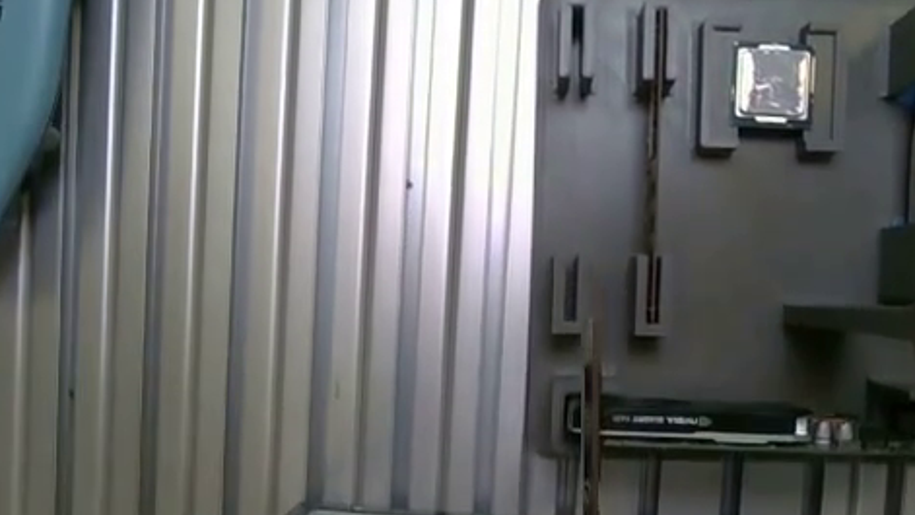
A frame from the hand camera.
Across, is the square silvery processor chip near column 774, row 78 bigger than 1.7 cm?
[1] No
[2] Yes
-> [2] Yes
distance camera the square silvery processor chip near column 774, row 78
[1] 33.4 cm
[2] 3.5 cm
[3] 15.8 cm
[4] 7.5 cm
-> [1] 33.4 cm
